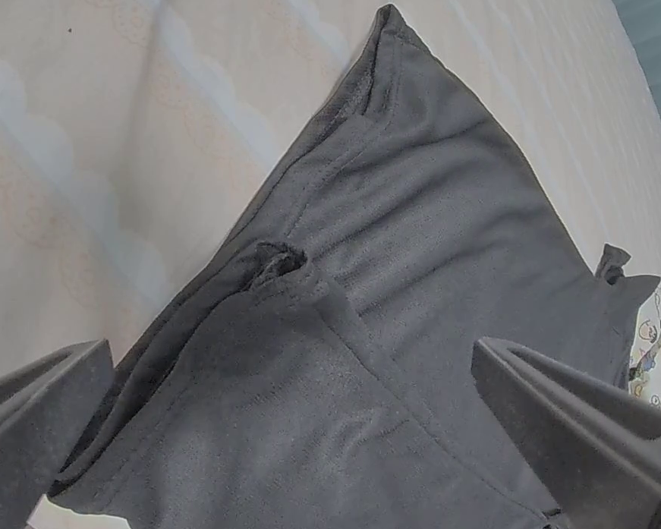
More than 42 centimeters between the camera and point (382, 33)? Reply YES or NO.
NO
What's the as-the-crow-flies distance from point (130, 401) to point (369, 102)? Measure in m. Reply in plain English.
In the real scene, point (130, 401) and point (369, 102) are separated by 0.175 meters, point to point.
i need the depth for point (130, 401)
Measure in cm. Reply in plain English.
In camera coordinates, point (130, 401) has a depth of 12.8 centimeters.
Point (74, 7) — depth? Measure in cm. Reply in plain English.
The range from the camera to point (74, 7) is 11.4 centimeters.
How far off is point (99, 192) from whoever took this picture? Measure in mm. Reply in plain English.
Point (99, 192) appears at a camera distance of 128 millimeters.
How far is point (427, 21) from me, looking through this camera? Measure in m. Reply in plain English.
The z-distance from the camera to point (427, 21) is 0.254 meters.
